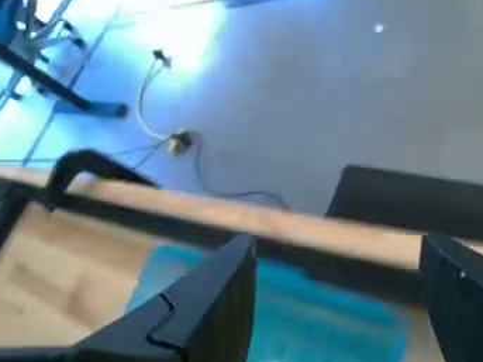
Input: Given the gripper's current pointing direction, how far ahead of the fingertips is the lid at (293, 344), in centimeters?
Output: Still 14.3 centimeters.
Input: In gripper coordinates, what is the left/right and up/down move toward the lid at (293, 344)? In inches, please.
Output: Go 0.6 inches left and 5.9 inches down.
